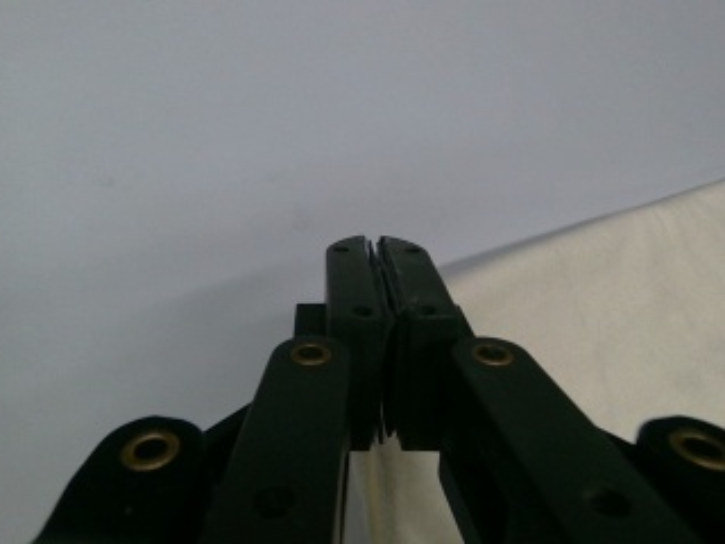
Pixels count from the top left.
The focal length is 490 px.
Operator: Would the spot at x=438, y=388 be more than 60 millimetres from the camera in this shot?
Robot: Yes
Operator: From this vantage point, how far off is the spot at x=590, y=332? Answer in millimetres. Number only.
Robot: 166
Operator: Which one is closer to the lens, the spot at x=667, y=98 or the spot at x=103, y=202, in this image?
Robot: spot at x=103, y=202
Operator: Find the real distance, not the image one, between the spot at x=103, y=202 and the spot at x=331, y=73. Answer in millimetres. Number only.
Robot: 100
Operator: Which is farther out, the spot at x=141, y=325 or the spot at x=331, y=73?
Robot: spot at x=331, y=73
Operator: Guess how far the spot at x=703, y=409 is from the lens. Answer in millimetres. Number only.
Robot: 161
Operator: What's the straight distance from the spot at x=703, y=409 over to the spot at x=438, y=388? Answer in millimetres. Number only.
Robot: 125
